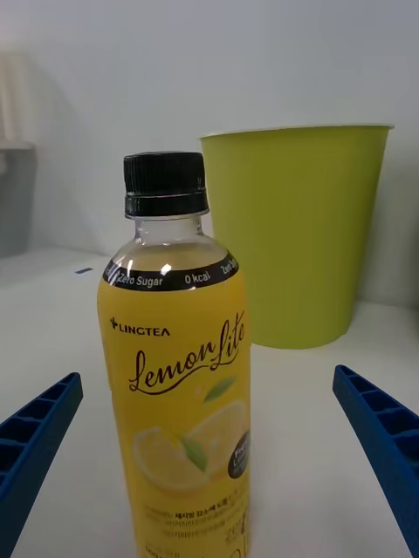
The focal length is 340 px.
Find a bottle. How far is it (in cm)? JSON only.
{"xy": [179, 392], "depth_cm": 12.4}
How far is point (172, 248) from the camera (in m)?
0.12
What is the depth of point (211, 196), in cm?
37.3
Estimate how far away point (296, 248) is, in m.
0.34
